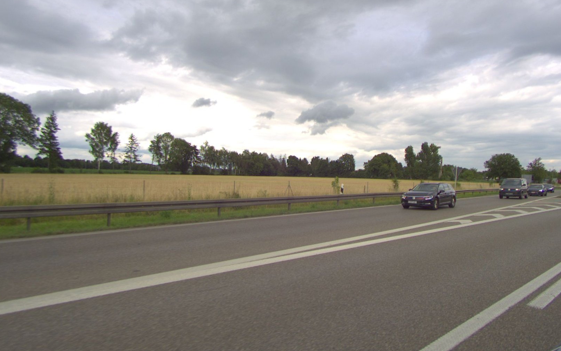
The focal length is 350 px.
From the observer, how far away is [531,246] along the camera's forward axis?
788 cm

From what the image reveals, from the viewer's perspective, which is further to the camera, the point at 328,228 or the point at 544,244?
the point at 328,228

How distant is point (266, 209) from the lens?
54.7ft

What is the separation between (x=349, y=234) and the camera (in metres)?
9.40

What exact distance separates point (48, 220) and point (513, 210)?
20.3m

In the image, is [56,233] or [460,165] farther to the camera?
[460,165]

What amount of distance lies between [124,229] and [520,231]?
38.4ft

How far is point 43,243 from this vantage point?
7.84 meters

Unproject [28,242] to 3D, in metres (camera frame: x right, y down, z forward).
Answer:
(-5.72, 1.45, 7.86)

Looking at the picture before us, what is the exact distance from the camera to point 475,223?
12098mm

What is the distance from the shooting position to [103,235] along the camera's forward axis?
885 centimetres

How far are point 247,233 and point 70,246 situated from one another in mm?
4112

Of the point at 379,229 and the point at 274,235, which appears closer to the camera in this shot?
the point at 274,235

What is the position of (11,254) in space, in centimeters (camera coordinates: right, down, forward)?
(-516, 146, 663)

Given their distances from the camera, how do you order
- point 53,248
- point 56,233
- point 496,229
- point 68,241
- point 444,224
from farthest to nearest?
point 444,224, point 496,229, point 56,233, point 68,241, point 53,248

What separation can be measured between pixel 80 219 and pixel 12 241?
11.0ft

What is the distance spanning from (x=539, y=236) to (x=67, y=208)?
13.0 m

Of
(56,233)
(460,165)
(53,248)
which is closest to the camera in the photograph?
(53,248)

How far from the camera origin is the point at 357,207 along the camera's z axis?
730 inches

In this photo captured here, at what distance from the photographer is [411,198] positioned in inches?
727

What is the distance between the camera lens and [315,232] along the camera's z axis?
9.88 meters

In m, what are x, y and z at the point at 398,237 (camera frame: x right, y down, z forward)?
(3.04, 1.55, 8.87)

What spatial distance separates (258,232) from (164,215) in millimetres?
5166
